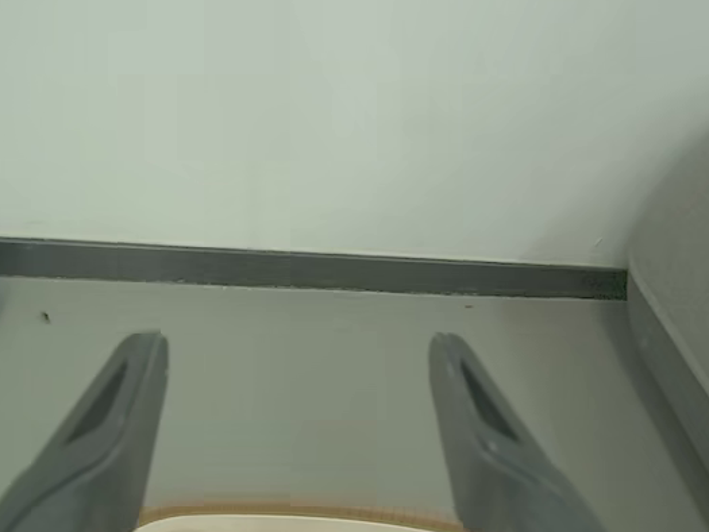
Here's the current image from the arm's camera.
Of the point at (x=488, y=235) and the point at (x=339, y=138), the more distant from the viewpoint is the point at (x=488, y=235).
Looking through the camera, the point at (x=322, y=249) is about 0.726 m away.
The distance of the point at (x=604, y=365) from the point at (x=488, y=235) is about 0.198 m.
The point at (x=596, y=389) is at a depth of 0.726 m.
